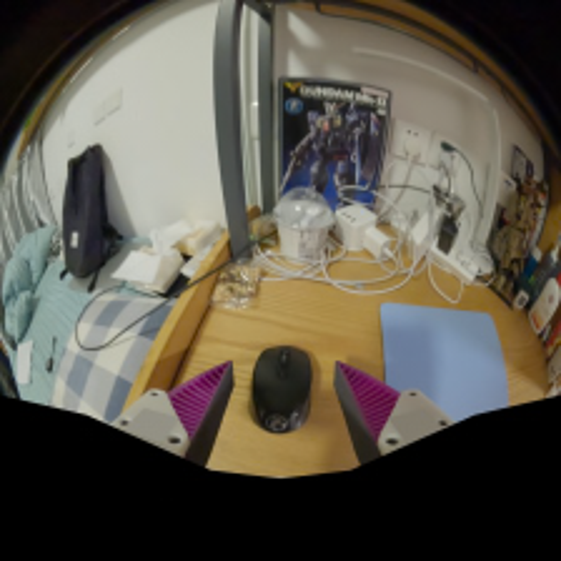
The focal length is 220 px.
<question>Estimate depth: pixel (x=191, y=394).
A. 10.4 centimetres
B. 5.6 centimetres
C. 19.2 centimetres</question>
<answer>A</answer>
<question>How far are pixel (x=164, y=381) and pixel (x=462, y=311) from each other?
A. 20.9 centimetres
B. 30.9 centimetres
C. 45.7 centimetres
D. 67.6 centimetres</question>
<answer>C</answer>
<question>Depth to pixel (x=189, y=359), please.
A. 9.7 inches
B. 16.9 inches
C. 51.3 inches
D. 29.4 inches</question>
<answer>A</answer>
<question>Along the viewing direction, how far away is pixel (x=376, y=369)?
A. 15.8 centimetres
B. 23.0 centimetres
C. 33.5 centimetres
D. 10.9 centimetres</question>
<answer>B</answer>
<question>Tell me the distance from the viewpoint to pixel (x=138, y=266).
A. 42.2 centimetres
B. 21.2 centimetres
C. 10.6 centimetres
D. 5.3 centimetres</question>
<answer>A</answer>
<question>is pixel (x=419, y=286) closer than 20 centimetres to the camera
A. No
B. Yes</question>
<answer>A</answer>
